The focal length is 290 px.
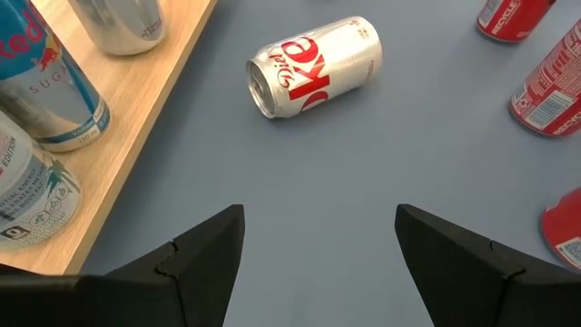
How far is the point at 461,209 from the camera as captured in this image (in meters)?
0.24

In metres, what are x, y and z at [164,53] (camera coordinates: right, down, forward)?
(-0.113, -0.100, 0.258)

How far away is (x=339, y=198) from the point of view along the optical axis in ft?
0.79

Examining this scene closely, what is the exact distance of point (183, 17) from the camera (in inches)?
11.30

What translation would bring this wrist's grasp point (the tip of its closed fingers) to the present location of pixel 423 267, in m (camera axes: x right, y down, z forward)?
(0.029, 0.011, -0.022)

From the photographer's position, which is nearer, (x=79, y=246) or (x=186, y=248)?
(x=186, y=248)

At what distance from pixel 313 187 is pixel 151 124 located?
13.7 centimetres

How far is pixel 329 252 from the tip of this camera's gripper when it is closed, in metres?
0.12

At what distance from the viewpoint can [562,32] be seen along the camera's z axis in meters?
0.39

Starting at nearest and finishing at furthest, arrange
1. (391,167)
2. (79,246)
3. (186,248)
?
(186,248), (79,246), (391,167)

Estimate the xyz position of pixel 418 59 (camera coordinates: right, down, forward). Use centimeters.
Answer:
(14.7, -12.5, 34.2)

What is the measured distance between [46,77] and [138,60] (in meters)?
0.10

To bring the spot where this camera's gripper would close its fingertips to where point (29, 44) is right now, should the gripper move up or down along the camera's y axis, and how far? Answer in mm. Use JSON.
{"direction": "up", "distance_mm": 79}

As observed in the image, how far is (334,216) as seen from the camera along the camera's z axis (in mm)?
232

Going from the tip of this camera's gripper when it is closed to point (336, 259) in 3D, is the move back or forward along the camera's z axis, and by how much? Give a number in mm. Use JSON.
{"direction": "forward", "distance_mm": 105}

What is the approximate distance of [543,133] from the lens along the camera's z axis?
0.28 m

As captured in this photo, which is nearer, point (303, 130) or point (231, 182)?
point (231, 182)

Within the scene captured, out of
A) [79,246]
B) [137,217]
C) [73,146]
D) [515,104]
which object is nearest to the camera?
[79,246]

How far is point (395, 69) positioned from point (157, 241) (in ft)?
0.96

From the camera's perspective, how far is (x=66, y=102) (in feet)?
0.56

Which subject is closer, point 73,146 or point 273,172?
point 73,146

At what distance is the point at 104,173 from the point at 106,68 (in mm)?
104

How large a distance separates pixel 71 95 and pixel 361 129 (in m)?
0.22

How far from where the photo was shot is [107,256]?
0.21m

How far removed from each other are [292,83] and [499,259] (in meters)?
0.20

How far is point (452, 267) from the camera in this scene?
74mm

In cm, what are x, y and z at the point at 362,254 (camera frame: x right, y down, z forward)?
(5.1, 6.5, 21.7)
